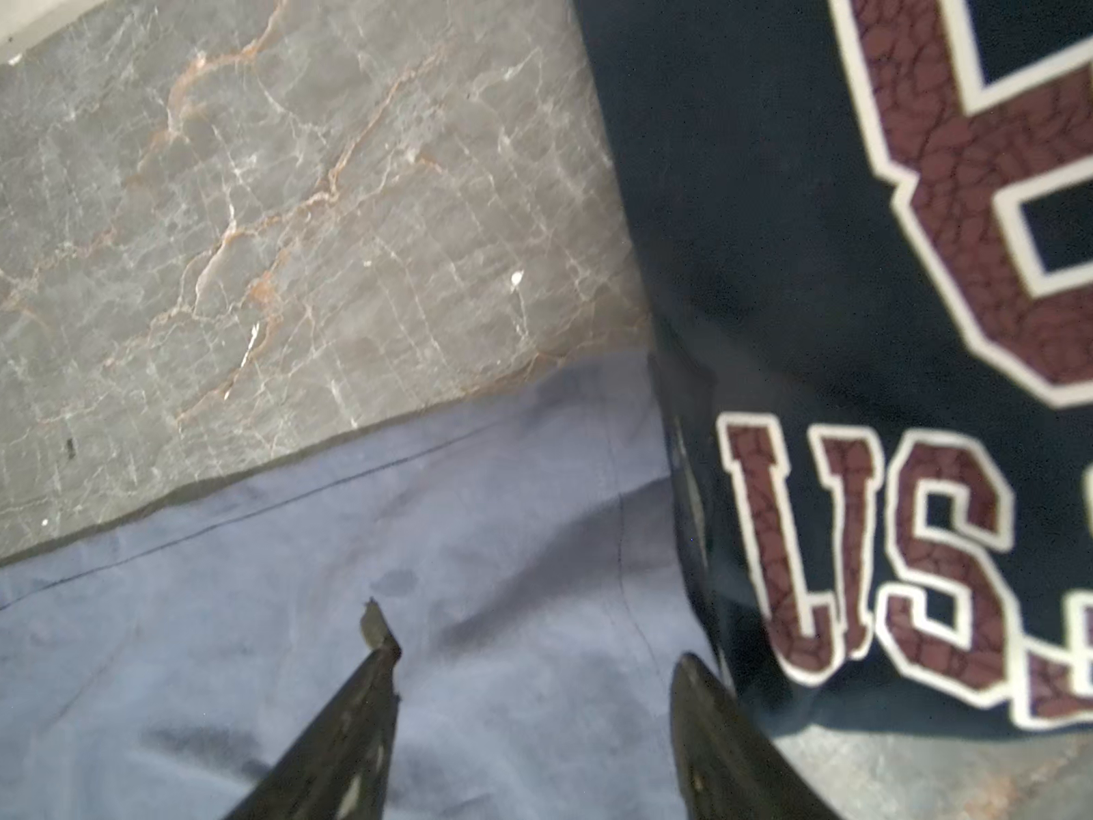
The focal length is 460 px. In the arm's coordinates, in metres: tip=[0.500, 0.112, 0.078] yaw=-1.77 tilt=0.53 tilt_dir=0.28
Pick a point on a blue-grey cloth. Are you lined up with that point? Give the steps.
Blue-grey cloth: at (123, 670)
Going straight down, the gripper lands at: (583, 568)
Offset right in the image: about -0.204 m
Offset up in the image: about -0.059 m
Image right, in the arm's axes = (cos(yaw), sin(yaw)) = (cos(-1.77), sin(-1.77)) = (-0.198, -0.980)
Image up, in the arm's axes = (-sin(yaw), cos(yaw)) = (0.980, -0.198)
Move = offset right * image right + offset up * image up = -0.204 * (-0.198, -0.980) + (-0.059) * (0.980, -0.198) = (-0.017, 0.212) m
New position = tip + move = (0.500, 0.112) + (-0.017, 0.212) = (0.483, 0.324) m
Distance to move = sqrt((-0.017)^2 + 0.212^2) = 0.213 m
Lined up (within 0.02 m)? 0.213 >= 0.02, so no
